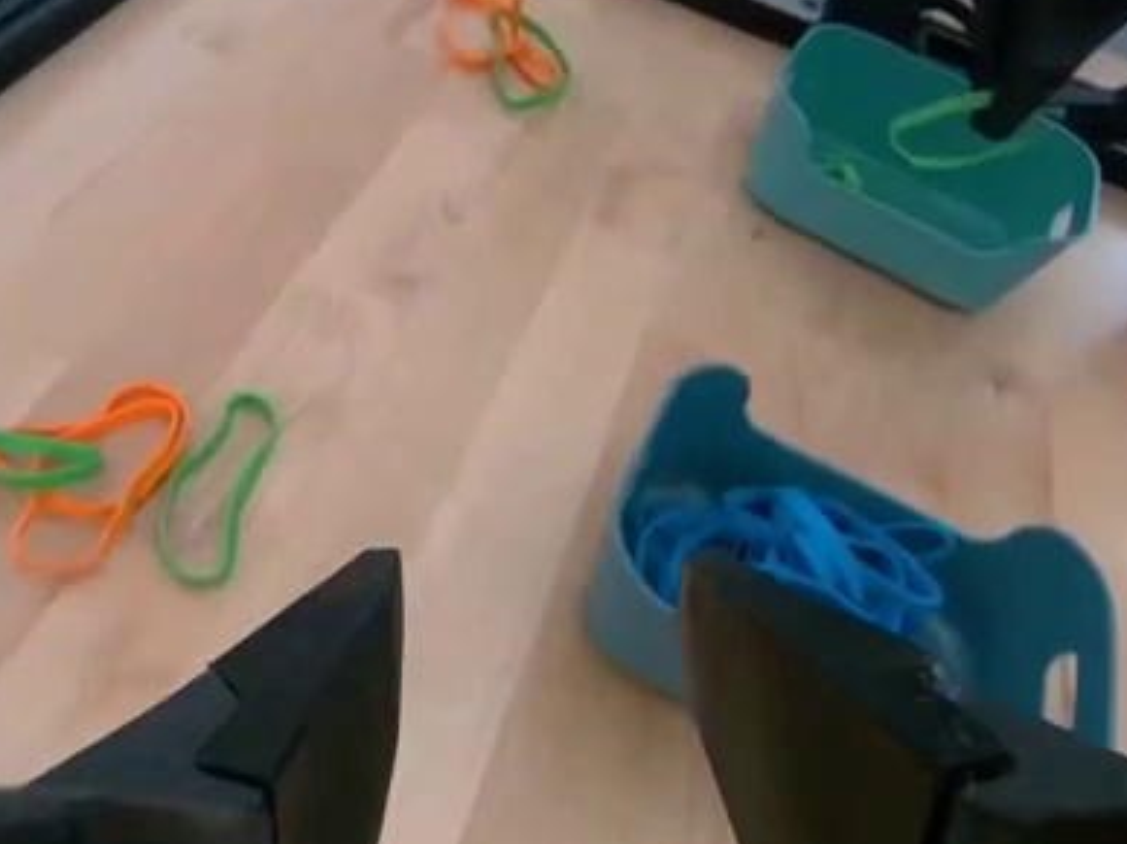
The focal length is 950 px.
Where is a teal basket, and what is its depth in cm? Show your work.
Location: (956, 254)
Endpoints: (771, 101), (1067, 245)
Span in pixels = sqrt((1067 - 771)**2 + (245 - 101)**2) = 329 px
Real span ~ 14.4 cm
Depth = focal length * real span / span in pixels = 950 * 14.4 / 329 = 41.6 cm
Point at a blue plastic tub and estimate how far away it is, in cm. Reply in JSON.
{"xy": [1026, 609], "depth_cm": 31.5}
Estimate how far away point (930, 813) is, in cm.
6.0
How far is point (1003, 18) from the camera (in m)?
0.385
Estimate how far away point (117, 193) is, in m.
0.388
